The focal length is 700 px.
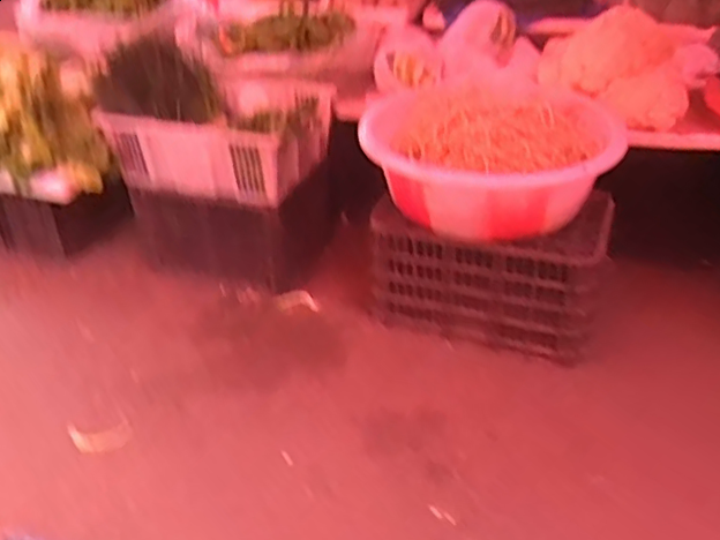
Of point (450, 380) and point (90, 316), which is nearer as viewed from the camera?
point (450, 380)

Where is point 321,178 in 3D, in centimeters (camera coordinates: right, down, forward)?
(-10.0, -23.7, 179.9)

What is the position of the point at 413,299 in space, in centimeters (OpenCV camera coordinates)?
(11.4, 6.2, 147.5)

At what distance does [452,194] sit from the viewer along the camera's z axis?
4.233 feet

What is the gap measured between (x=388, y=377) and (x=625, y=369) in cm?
48.8

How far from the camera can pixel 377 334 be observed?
1.50m

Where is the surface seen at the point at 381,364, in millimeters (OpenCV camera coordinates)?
(44, 195, 1442)

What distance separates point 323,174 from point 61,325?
733 mm

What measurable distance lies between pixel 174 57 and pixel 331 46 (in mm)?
398

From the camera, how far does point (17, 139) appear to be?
1.54 meters

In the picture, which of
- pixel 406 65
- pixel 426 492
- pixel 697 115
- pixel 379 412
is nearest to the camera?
pixel 426 492

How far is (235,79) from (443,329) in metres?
0.84

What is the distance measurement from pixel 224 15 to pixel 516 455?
1.67m

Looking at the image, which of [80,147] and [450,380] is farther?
[80,147]

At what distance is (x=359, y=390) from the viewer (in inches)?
54.88

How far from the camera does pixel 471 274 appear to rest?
1.42 meters

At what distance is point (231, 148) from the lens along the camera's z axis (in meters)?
1.50

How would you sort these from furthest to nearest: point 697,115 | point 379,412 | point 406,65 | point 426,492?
point 406,65 > point 697,115 > point 379,412 > point 426,492

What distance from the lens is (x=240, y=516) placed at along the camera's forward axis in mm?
1176

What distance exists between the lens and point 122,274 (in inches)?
72.13

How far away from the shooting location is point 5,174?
1552 millimetres

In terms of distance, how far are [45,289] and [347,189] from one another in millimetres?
826

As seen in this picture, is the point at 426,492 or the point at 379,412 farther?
the point at 379,412
